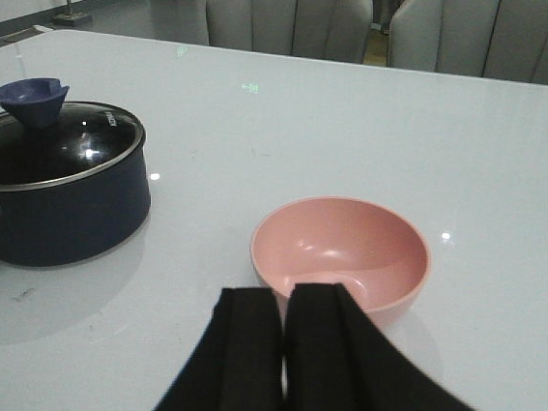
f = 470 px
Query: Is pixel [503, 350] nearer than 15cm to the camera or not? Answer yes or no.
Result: no
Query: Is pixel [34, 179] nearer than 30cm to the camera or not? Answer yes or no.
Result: no
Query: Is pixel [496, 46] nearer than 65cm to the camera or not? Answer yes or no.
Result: no
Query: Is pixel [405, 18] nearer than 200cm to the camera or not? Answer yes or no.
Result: yes
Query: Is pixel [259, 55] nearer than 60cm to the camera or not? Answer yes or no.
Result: no
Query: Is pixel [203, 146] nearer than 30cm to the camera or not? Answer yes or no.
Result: no
